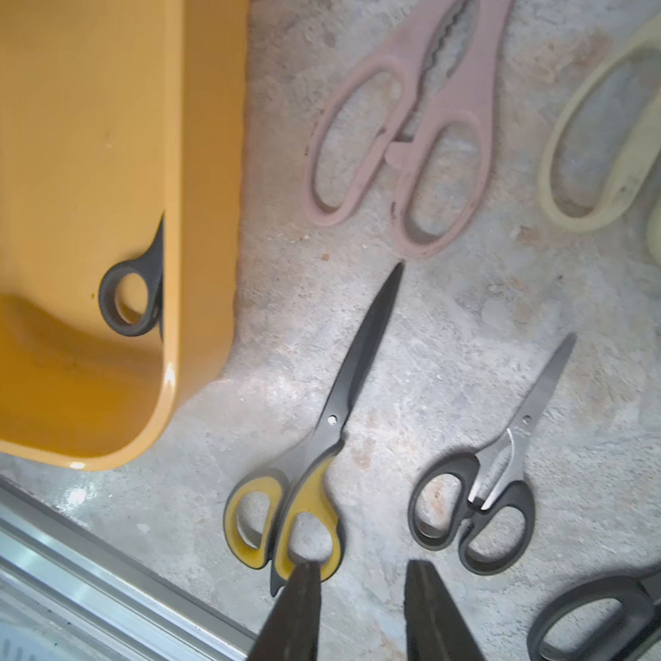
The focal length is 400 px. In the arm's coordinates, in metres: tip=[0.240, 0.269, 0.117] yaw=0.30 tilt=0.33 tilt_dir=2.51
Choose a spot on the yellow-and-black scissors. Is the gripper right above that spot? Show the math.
Yellow-and-black scissors: at (332, 431)
Where the gripper would land: (412, 410)
Gap right in the image ~ -0.040 m
Gap up in the image ~ -0.014 m
Image right, in the arm's axes = (cos(yaw), sin(yaw)) = (cos(0.30), sin(0.30)) = (0.955, 0.296)
Image up, in the arm's axes = (-sin(yaw), cos(yaw)) = (-0.296, 0.955)
Move = gap right * image right + gap up * image up = -0.040 * (0.955, 0.296) + (-0.014) * (-0.296, 0.955) = (-0.034, -0.025) m
Goal = tip + move = (0.240, 0.269) + (-0.034, -0.025) = (0.206, 0.244) m
Distance to move = sqrt((-0.034)**2 + (-0.025)**2) = 0.042 m
Lined up (within 0.02 m)? 0.042 >= 0.02, so no
